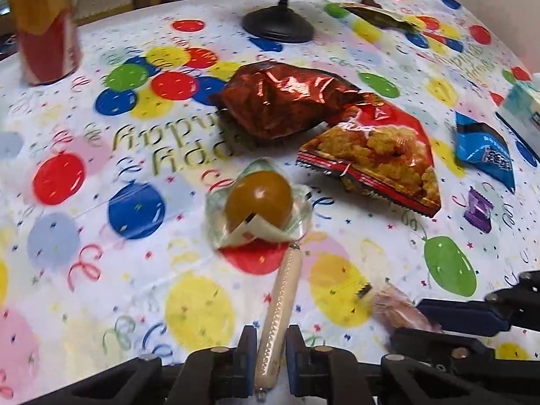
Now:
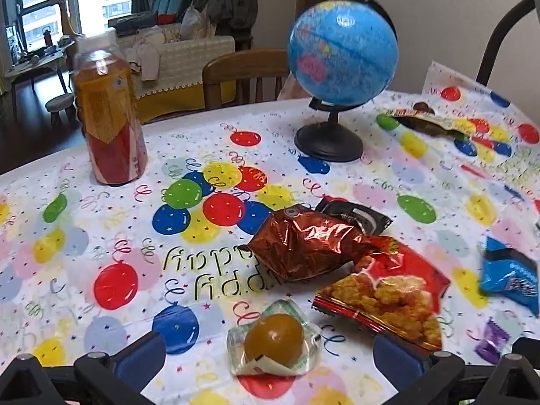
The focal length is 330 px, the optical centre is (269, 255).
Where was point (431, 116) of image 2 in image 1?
[381, 10]
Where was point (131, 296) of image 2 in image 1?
[78, 185]
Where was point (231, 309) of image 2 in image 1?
[200, 179]
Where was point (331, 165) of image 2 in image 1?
[283, 45]
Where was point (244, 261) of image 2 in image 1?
[206, 130]
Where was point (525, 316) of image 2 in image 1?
[502, 190]
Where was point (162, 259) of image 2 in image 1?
[110, 140]
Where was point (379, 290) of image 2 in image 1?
[371, 138]
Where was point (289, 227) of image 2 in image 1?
[263, 78]
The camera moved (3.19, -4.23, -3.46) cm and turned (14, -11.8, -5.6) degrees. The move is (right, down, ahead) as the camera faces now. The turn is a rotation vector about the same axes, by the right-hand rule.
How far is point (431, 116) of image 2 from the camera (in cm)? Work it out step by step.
In image 1: (381, 10)
Lens distortion: too large to triangulate
Estimated depth ≈ 48.5 cm
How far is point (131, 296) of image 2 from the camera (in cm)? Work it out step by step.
In image 1: (78, 185)
Lens distortion: too large to triangulate
Estimated depth ≈ 26.2 cm
